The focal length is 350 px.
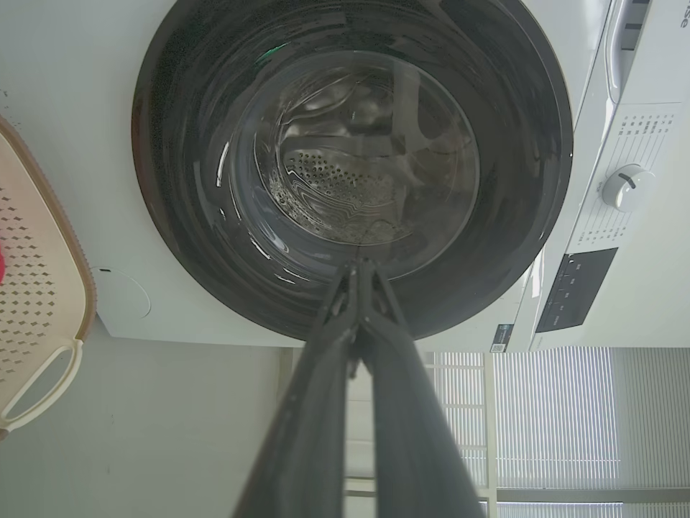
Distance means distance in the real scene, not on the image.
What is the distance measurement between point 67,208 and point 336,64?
0.43 metres

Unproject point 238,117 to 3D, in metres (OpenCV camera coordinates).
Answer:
(-0.128, -0.169, 0.424)

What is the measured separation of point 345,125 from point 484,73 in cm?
18.0

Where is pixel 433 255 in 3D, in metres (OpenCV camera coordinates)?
(0.124, -0.004, 0.492)

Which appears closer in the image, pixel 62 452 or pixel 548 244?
pixel 548 244

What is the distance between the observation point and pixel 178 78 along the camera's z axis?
36.4cm

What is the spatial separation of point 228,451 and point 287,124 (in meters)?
1.19

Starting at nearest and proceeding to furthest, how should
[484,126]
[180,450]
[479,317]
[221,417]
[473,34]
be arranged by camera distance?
1. [473,34]
2. [484,126]
3. [479,317]
4. [180,450]
5. [221,417]

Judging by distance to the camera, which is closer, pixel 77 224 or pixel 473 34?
pixel 473 34

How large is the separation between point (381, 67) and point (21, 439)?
72.4 centimetres

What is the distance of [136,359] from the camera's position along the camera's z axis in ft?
2.58

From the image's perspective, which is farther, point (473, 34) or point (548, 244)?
point (548, 244)

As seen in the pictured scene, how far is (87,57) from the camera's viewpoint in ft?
1.27

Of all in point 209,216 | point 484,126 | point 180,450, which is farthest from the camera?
point 180,450

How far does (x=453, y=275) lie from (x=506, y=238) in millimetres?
86

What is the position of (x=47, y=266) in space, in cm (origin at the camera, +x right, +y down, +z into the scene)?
(-37.1, 0.9, 44.9)

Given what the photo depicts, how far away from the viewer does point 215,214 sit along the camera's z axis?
0.46 m

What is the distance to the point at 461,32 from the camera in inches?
12.43

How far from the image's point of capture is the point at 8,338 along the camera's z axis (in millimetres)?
439

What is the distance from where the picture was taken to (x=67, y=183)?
1.587 ft

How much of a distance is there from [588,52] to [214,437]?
1291mm

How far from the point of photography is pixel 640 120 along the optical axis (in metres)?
0.37

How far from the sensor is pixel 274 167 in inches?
19.63
